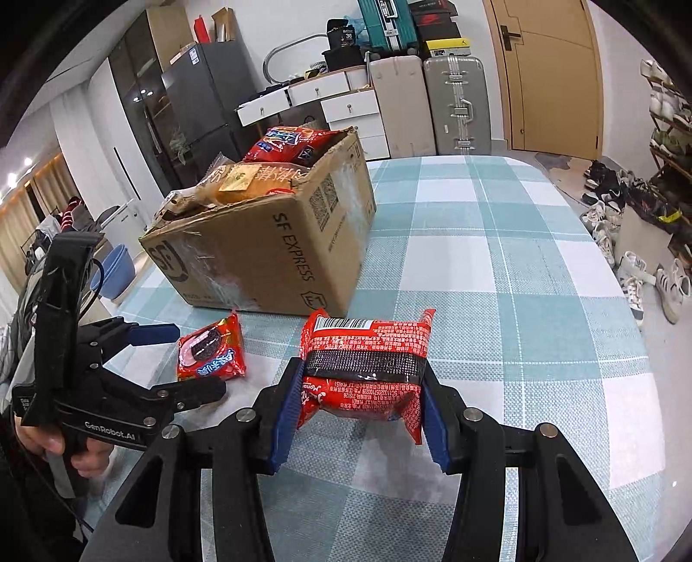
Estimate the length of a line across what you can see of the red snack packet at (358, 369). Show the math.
Real span ≈ 4.8 cm
Edges: (305, 364), (422, 376)
Apparent span = √((422 - 305)² + (376 - 364)²) = 118 px
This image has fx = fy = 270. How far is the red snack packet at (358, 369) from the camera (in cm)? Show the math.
Distance = focal length · real span / apparent span = 270 · 4.8 / 118 = 11.0 cm
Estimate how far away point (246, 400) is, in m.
0.16
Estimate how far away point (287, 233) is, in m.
0.14
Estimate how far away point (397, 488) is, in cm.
10.8
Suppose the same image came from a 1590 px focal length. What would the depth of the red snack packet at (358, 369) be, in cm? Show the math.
Distance = focal length · real span / apparent span = 1590 · 4.8 / 118 = 64.7 cm
